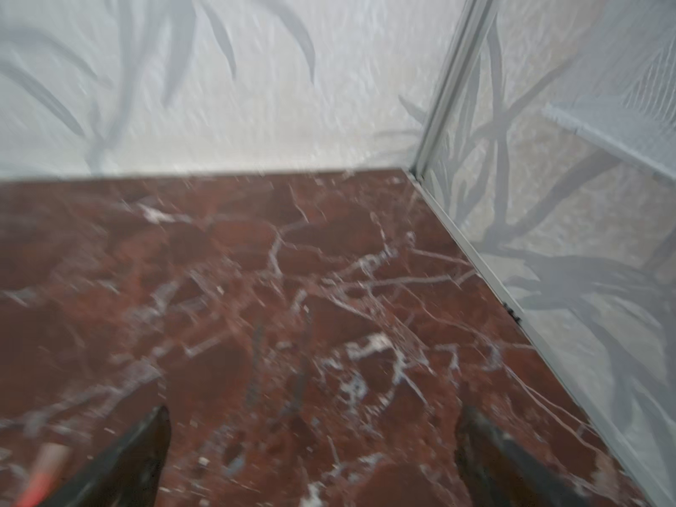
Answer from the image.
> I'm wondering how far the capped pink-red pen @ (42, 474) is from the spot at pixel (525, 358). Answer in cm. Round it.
44cm
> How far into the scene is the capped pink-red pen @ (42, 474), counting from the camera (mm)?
180mm
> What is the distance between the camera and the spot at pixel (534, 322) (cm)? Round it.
41cm
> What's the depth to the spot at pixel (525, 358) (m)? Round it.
0.33m
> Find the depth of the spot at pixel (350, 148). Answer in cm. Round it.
57cm
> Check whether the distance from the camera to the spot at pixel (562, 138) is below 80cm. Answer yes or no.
Yes
